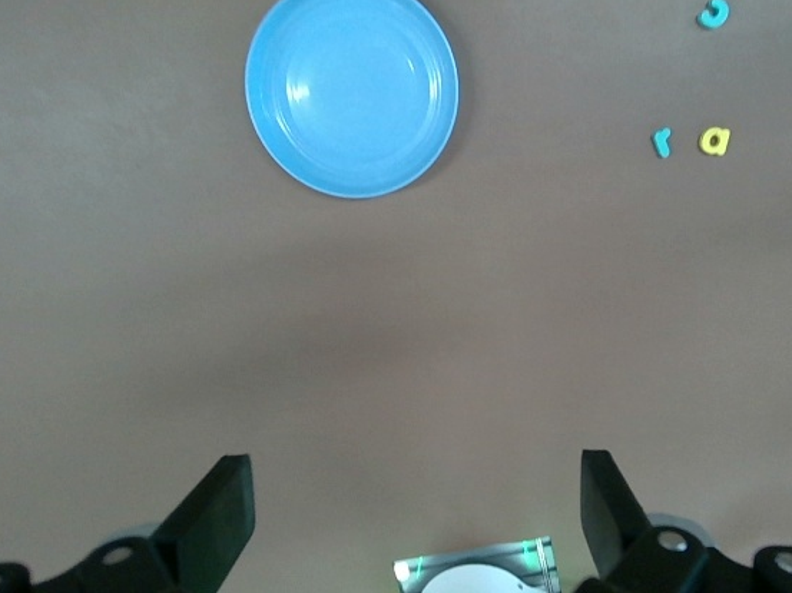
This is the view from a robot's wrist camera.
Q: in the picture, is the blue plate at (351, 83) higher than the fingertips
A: yes
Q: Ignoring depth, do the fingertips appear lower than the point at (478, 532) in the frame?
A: no
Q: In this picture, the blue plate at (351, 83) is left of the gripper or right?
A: left
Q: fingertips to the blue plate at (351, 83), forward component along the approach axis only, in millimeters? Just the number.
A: 378
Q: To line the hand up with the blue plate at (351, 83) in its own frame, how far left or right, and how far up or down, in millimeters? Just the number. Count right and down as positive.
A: [-89, -192]
